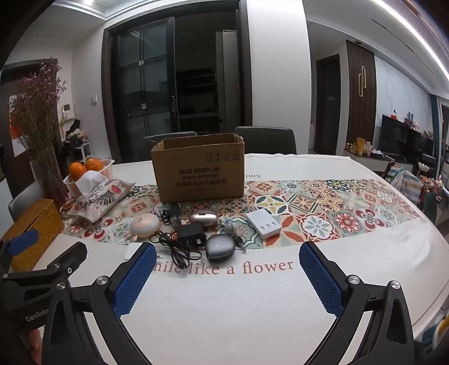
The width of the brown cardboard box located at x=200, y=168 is 226 mm.
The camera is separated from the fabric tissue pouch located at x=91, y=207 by 362 mm.
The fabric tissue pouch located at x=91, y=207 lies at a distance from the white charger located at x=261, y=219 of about 440 mm.
